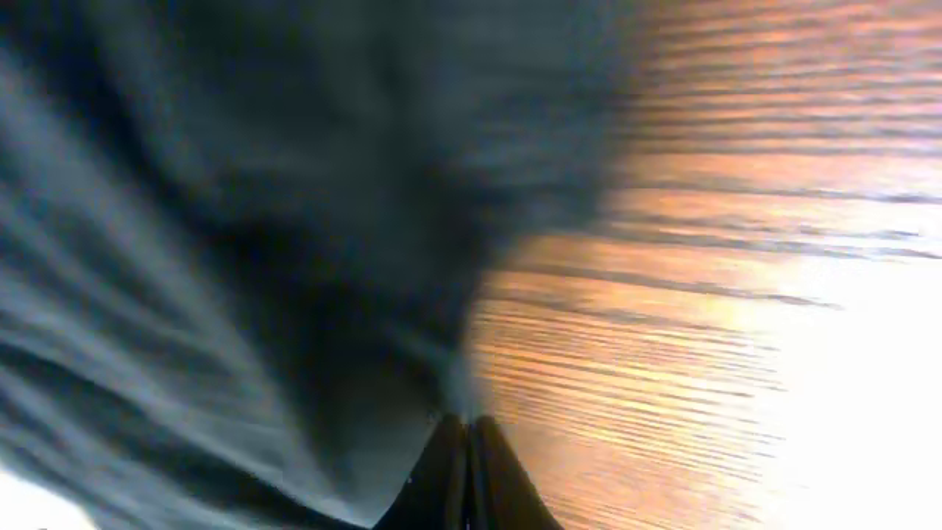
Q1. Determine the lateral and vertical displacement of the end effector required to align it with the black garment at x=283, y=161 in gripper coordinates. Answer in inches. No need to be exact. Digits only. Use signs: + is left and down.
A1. [2, -2]

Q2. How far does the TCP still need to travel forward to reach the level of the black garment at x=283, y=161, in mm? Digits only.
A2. 45

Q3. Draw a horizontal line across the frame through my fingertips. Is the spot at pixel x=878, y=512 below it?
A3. yes

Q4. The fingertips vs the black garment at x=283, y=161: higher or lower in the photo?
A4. lower

